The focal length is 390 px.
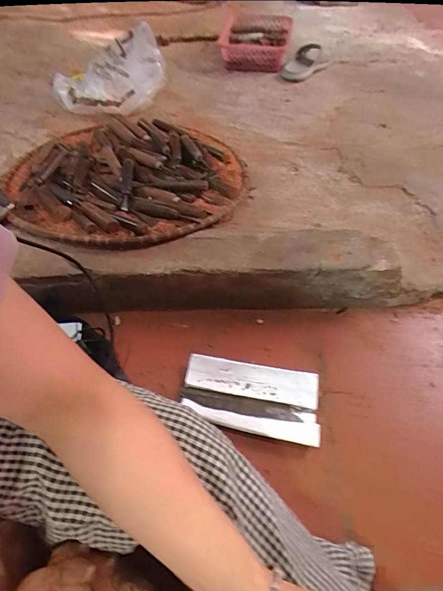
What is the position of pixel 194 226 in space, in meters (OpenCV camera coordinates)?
(-0.048, -0.121, 0.688)

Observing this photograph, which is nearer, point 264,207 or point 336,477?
point 336,477

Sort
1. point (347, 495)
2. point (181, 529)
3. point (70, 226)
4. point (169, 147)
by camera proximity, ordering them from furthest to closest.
point (169, 147), point (70, 226), point (347, 495), point (181, 529)

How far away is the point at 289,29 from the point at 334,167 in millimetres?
439

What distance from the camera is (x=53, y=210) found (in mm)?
725

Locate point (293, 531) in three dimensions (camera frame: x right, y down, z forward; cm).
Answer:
(7.4, 24.4, 40.2)

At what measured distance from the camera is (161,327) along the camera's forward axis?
0.687 metres

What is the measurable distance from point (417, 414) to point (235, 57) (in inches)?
40.87

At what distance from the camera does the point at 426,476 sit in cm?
56.6

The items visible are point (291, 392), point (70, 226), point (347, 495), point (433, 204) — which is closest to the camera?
point (347, 495)

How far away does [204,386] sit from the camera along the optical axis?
2.031ft

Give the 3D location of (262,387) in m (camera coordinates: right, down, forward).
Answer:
(0.066, 0.147, 0.623)

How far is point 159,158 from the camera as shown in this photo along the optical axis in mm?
818

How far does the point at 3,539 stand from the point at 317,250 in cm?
59.4

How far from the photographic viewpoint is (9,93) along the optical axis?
1.009 meters

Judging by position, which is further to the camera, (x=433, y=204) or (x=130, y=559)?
(x=433, y=204)

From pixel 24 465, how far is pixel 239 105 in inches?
44.95

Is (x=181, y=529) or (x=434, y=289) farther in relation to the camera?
(x=434, y=289)

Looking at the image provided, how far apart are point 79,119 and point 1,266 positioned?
89.7 centimetres

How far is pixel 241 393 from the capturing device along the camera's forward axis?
0.621m

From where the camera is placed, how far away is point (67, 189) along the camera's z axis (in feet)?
2.568

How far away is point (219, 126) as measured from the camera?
3.306 ft

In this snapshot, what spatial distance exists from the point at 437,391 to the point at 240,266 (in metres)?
0.392
